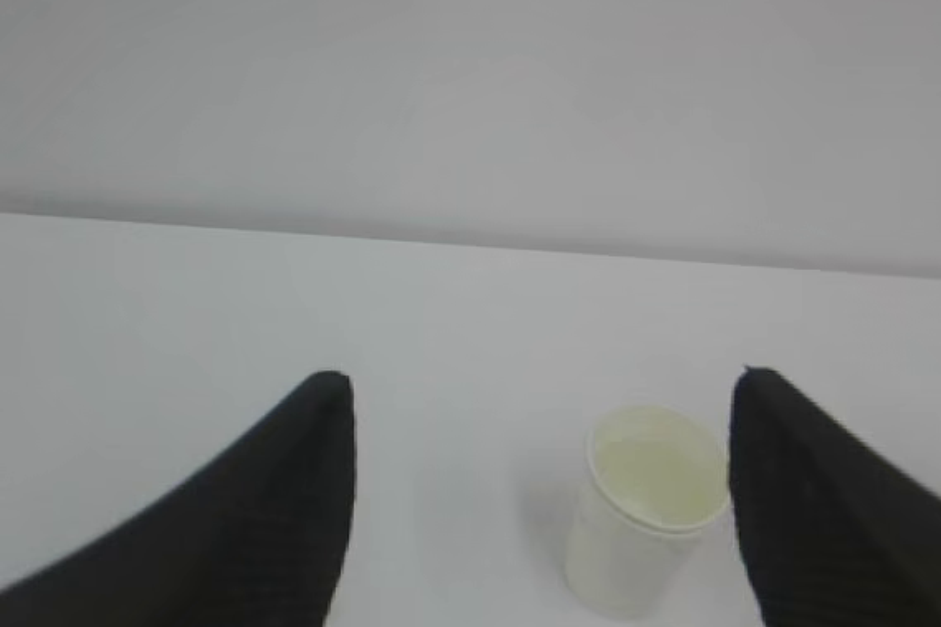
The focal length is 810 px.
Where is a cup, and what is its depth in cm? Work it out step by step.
Pixel: (655, 487)
Opposite edges: (579, 500), (706, 525)
Size in the image = sqrt((706 - 579)**2 + (525 - 500)**2) = 129 px
Physical size ~ 5.6 cm
Distance = focal length * physical size / size in the image = 810 * 5.6 / 129 = 35.2 cm
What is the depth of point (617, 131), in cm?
61.6
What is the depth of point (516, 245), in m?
0.670
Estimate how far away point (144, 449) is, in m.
0.420
